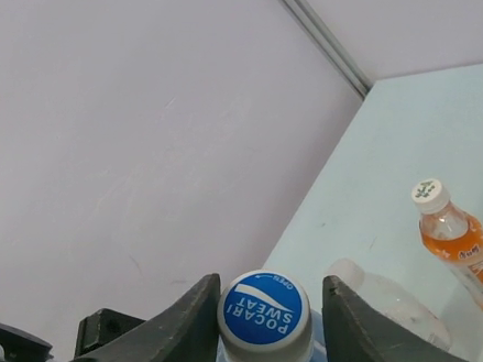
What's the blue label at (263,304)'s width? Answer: About 2.4 cm.
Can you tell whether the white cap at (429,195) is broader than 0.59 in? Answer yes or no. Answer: Yes.
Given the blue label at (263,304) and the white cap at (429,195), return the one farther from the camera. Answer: The white cap.
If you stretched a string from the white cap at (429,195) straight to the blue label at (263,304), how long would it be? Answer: About 29.0 cm.
